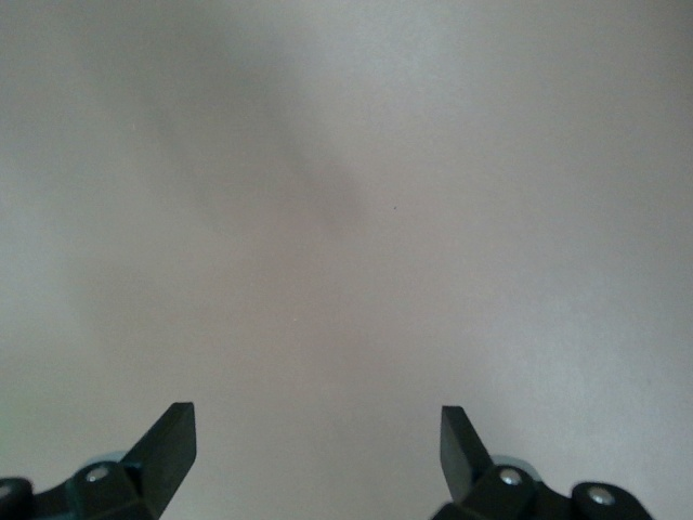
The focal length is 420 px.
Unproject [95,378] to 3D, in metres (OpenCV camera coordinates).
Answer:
(-0.251, 0.116, 0.411)

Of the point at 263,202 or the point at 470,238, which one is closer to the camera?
the point at 470,238

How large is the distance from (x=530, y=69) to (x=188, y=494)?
1.601 feet

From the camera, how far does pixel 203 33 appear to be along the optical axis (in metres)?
0.337

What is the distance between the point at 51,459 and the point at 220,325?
0.254m

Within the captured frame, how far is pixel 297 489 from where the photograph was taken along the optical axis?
15.59 inches

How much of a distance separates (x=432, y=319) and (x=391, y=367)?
5.6 centimetres

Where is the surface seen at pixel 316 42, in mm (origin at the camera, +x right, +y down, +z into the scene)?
(-25, -170, 324)

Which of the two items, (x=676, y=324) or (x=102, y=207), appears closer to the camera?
(x=676, y=324)

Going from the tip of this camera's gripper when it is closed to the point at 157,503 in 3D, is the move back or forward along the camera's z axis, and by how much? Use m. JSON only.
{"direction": "back", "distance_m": 0.044}

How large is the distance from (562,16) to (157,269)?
1.254ft

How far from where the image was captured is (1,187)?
1.286ft

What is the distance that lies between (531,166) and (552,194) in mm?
27

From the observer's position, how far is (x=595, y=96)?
299mm

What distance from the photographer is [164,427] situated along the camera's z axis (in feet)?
0.424

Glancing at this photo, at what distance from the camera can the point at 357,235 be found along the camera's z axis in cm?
34.5

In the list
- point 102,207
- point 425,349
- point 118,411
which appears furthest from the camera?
point 118,411

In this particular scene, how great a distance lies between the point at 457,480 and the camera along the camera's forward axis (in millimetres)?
125

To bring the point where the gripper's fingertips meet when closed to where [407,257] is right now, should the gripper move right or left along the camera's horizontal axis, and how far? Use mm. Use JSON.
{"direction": "right", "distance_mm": 58}

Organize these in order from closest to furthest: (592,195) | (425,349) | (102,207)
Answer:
(592,195), (425,349), (102,207)

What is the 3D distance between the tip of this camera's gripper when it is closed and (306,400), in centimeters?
22.6

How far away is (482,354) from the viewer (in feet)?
1.133

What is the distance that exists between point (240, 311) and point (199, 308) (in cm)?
4.0

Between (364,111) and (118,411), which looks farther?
(118,411)

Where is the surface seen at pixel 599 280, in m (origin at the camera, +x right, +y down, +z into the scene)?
(0.193, 0.014, 0.320)

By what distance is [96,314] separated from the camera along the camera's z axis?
0.399m

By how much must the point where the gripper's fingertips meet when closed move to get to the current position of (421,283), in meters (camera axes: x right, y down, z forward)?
(0.070, -0.042, 0.180)
